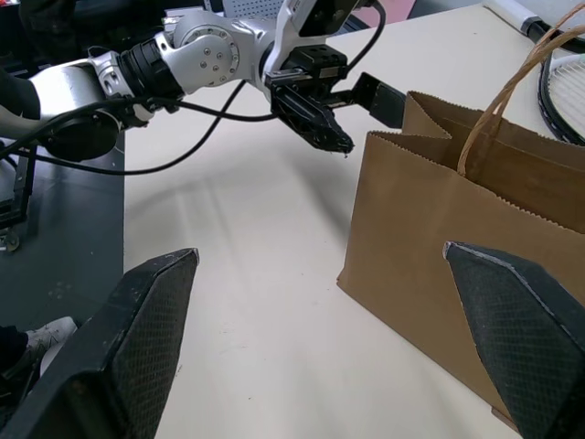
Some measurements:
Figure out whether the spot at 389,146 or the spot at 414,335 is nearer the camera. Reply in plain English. It's the spot at 389,146.
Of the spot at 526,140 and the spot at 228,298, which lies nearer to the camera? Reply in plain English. Going with the spot at 526,140.
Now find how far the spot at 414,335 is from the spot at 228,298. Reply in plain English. 158 mm or so.
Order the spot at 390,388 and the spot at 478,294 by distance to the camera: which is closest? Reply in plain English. The spot at 478,294 is closer.
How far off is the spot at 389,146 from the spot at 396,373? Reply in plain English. Best guess: 172 mm.
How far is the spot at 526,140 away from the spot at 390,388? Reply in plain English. I'd say 192 mm.
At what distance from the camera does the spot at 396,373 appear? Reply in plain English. 268 mm or so.
